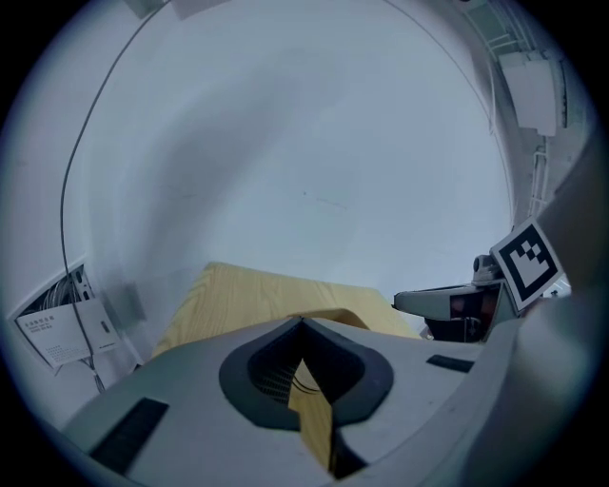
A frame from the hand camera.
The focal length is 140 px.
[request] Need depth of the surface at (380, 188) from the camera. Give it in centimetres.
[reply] 39.9 centimetres
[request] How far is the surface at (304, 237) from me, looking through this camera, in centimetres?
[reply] 40.3 centimetres
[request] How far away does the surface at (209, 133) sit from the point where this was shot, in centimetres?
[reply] 25.4 centimetres
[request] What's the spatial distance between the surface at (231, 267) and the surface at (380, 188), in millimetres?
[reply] 496 millimetres
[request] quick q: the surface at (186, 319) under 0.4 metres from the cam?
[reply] yes
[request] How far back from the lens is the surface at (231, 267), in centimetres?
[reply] 37.1 centimetres
